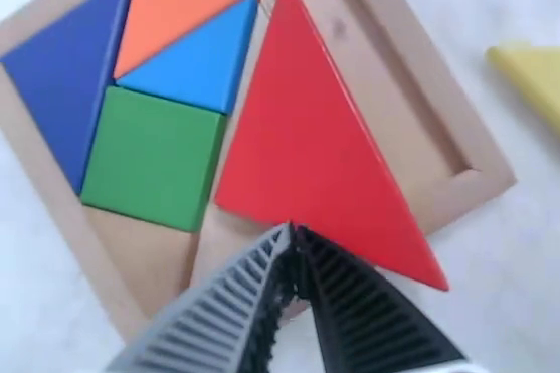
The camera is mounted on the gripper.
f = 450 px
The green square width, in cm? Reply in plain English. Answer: Measured across, the green square comes to 3.8 cm.
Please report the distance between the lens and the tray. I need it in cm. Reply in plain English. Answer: The camera is separated from the tray by 13.1 cm.
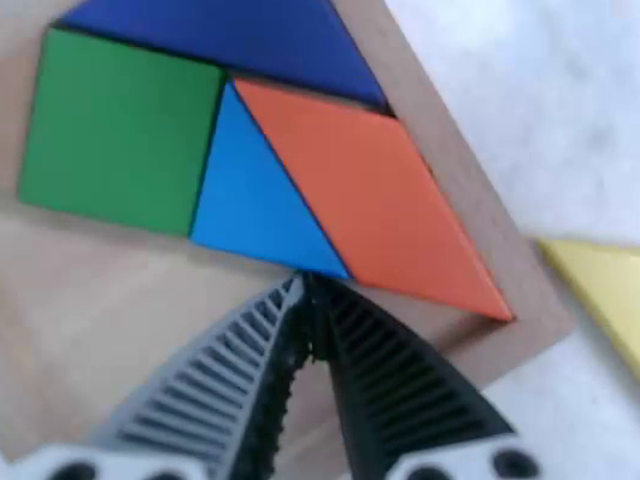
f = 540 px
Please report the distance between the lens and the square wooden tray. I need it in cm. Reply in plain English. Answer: The camera is separated from the square wooden tray by 12.4 cm.
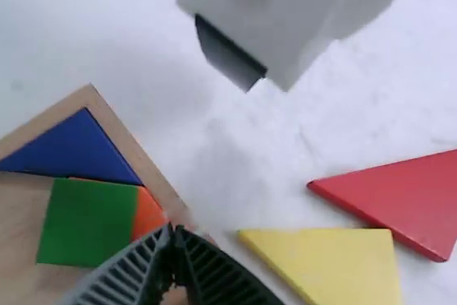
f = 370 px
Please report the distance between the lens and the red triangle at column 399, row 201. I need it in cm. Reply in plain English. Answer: The camera is separated from the red triangle at column 399, row 201 by 17.2 cm.
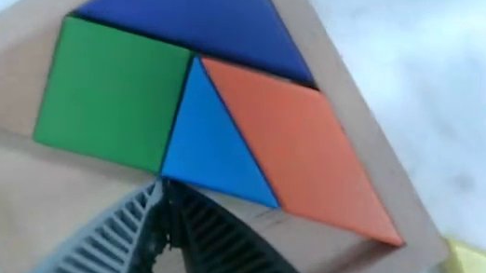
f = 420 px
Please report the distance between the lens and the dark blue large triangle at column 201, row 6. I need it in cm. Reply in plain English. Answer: The camera is separated from the dark blue large triangle at column 201, row 6 by 12.1 cm.
